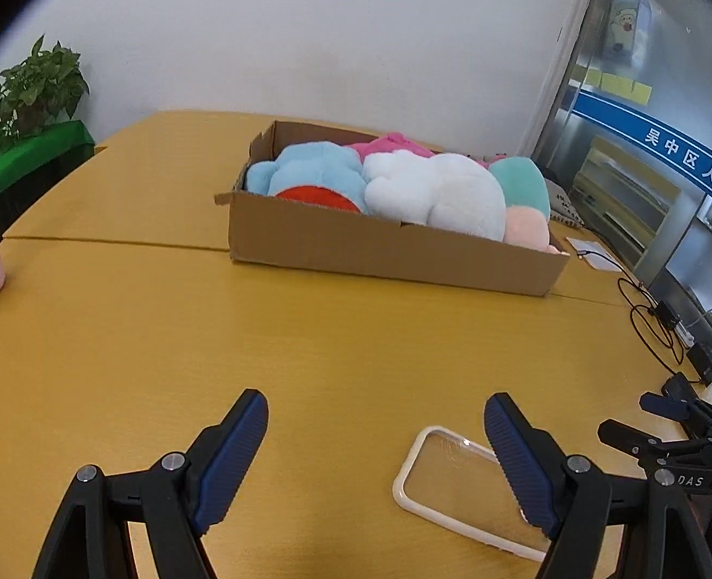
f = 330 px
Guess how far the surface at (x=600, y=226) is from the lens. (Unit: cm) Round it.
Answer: 86
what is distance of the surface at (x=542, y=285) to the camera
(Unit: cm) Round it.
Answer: 43
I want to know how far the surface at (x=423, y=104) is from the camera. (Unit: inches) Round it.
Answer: 39
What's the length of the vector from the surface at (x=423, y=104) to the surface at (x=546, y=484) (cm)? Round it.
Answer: 115
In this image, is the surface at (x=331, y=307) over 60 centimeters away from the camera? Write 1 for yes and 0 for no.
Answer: 0
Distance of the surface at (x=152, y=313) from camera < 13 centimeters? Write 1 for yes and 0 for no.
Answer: 0
